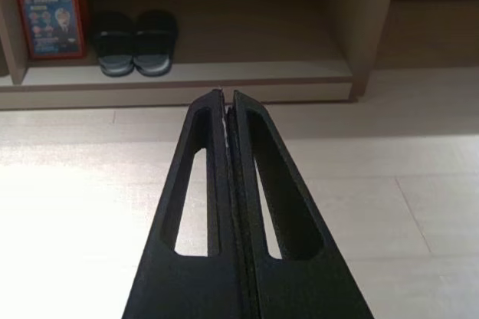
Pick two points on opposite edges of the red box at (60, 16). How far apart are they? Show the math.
True span ≈ 13.8 cm
Endpoints: (22, 20), (81, 14)
Span in pixels = √((81 − 22)² + (20 − 14)²) = 59 px
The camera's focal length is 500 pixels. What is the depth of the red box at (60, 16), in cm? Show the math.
Depth = focal length × true span / span in pixels = 500 × 13.8 / 59 = 116.9 cm
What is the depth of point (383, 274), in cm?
85.8
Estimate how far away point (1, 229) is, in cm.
93.7
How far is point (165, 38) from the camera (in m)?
1.246
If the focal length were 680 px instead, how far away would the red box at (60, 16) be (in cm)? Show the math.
Depth = focal length × true span / span in pixels = 680 × 13.8 / 59 = 159.1 cm
